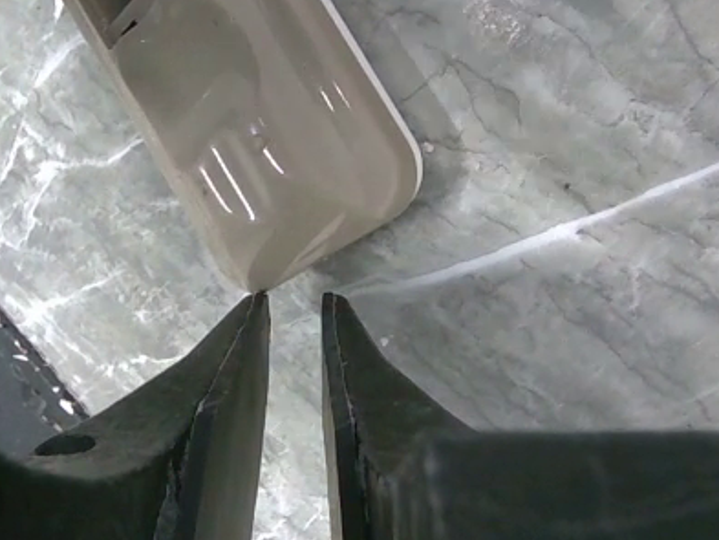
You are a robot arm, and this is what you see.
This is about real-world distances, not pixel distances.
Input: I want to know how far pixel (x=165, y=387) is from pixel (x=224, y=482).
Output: 1.5 cm
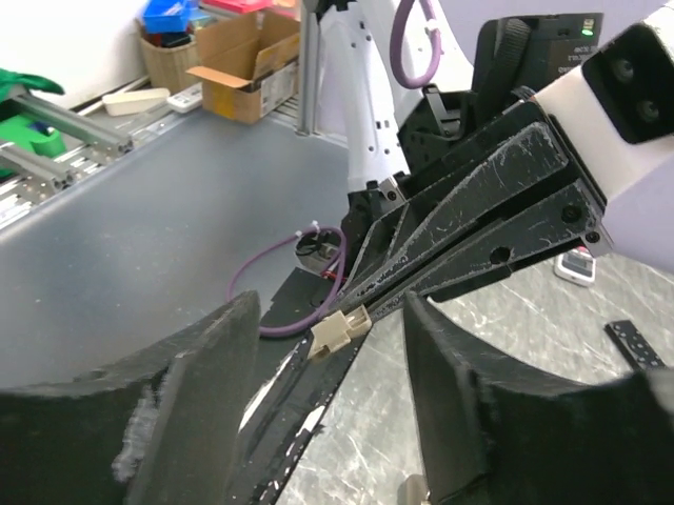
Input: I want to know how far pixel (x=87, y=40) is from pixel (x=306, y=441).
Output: 217.4 cm
